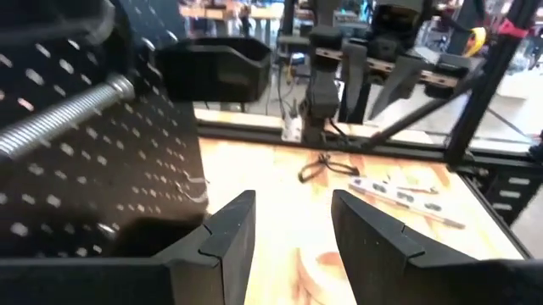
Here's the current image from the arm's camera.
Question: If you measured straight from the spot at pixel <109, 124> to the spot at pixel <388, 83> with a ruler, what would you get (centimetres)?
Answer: 28.3 cm

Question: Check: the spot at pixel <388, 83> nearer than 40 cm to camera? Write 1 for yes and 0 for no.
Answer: 1

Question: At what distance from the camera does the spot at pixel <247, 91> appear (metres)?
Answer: 0.267 m

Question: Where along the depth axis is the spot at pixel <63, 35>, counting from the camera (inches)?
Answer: 6.6 in

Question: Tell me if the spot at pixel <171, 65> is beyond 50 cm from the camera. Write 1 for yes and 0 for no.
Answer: 0

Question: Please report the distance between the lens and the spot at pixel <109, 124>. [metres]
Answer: 0.231 m

